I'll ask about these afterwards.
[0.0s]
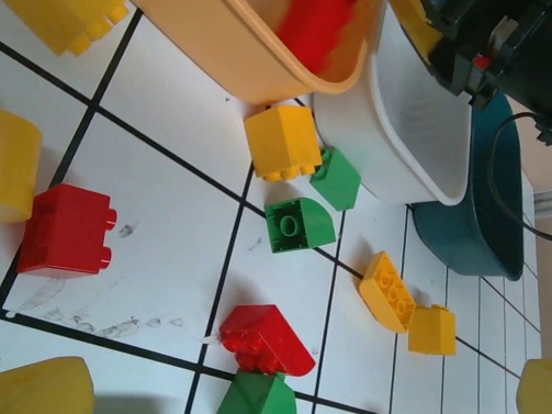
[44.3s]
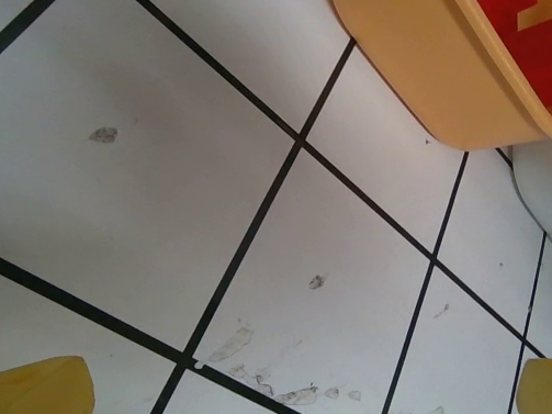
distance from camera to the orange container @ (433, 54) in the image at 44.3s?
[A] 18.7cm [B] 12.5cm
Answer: A
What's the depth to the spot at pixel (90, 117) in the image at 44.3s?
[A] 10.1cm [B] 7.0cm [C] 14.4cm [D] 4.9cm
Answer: C
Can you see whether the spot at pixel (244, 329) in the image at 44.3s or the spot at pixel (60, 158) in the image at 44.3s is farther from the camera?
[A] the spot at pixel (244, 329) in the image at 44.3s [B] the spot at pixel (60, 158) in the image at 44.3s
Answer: A
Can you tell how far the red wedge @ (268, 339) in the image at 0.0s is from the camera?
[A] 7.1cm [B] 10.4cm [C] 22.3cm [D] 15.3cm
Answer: C
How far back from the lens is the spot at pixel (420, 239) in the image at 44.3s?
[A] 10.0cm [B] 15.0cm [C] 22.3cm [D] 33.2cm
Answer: C
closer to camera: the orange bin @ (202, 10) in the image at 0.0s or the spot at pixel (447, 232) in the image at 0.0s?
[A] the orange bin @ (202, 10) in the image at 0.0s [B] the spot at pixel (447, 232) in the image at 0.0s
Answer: A
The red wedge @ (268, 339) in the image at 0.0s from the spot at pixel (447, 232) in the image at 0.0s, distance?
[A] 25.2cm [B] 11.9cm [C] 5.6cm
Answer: A
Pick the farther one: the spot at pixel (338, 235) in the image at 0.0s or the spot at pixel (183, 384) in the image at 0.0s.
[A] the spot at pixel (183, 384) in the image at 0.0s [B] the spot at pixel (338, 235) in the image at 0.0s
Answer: B
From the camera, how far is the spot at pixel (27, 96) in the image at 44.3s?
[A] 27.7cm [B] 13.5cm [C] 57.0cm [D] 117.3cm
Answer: B
